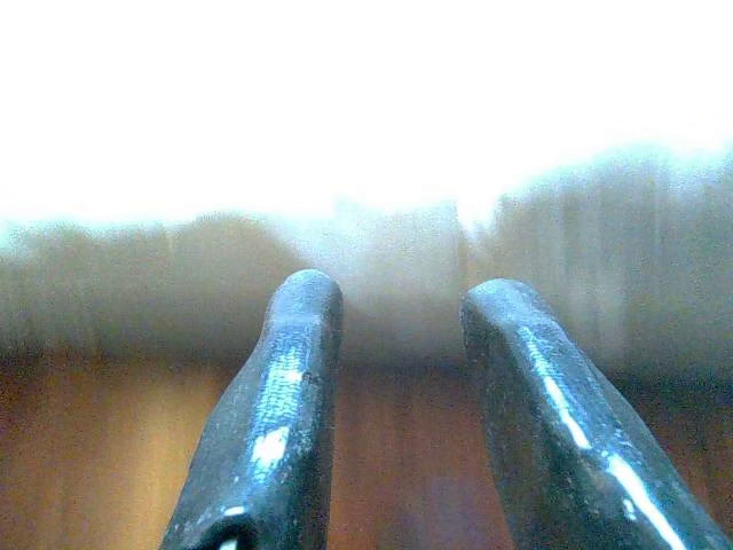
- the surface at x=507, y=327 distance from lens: 7.3 cm
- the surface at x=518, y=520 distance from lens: 6.9 cm
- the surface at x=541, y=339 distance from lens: 7.0 cm
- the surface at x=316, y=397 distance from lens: 6.1 cm
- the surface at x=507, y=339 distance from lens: 7.2 cm
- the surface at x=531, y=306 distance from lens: 7.9 cm
